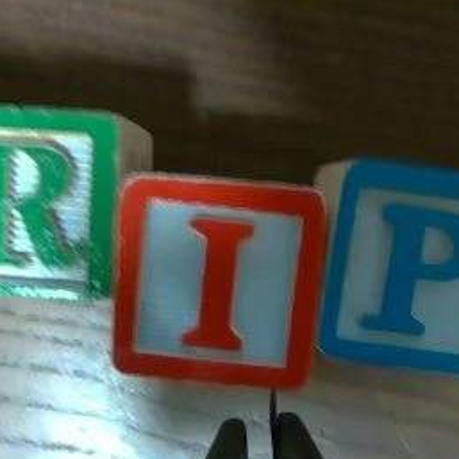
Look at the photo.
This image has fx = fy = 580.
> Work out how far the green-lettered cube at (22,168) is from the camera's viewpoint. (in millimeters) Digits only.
82
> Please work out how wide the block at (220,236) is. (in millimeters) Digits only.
29
